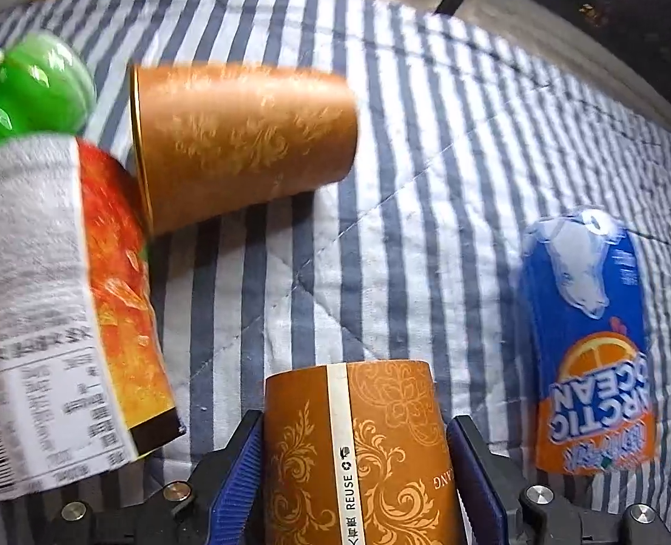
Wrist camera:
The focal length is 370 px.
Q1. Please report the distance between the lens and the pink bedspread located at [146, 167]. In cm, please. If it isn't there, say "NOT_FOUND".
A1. NOT_FOUND

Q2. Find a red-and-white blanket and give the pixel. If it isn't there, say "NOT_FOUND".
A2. NOT_FOUND

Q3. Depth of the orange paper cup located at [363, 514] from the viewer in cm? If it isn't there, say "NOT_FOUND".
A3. 7.7cm

